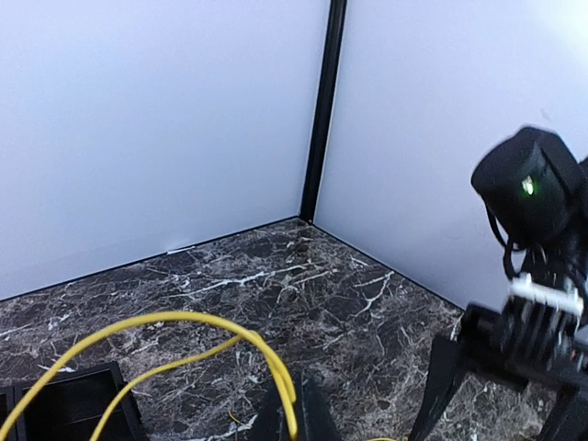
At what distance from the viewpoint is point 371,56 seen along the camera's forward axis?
2.091 feet

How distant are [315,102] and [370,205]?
28.9 cm

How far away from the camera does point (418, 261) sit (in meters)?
0.664

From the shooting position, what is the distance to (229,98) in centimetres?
58.5

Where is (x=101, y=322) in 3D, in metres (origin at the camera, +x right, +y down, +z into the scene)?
(-0.276, 0.150, 0.400)

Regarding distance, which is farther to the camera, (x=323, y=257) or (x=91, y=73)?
(x=323, y=257)

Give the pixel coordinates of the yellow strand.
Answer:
(183, 316)

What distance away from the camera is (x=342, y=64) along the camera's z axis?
70.2 cm

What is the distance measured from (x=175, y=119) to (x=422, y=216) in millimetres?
536

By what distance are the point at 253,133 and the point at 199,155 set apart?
0.438 feet

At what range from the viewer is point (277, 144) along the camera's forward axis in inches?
28.34

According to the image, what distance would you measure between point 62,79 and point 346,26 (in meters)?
0.627

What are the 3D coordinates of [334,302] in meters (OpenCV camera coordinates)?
(0.083, 0.138, 0.522)

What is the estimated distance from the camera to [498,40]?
1.387 ft

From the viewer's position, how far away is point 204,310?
1.530 feet

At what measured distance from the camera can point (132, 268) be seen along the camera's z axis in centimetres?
52.9

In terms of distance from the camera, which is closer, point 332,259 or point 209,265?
point 209,265

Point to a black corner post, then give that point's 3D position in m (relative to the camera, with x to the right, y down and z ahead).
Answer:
[322, 110], at (0.089, -0.278, 0.755)

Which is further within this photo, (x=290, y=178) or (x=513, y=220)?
(x=290, y=178)
